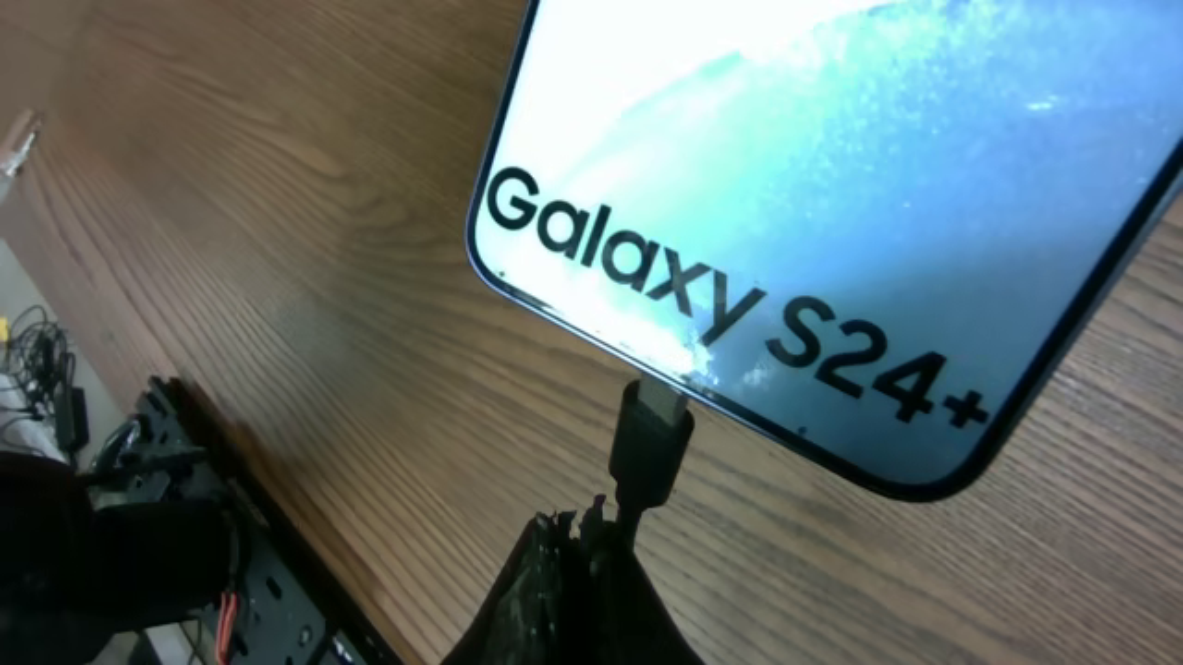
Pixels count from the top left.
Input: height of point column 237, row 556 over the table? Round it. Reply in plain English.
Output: It's 3 centimeters up.
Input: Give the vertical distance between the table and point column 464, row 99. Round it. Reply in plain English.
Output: Its height is 0 centimeters.
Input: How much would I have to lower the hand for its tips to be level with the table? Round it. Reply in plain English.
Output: The drop is 18 centimeters.
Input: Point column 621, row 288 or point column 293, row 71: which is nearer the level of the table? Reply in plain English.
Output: Point column 293, row 71 is lower.
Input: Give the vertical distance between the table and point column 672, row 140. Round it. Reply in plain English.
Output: It's 20 centimeters up.
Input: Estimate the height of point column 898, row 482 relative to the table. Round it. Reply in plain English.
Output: Its height is 19 centimeters.
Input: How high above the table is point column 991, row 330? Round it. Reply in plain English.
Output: Its height is 20 centimeters.
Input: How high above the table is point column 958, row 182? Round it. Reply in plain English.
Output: It's 20 centimeters up.
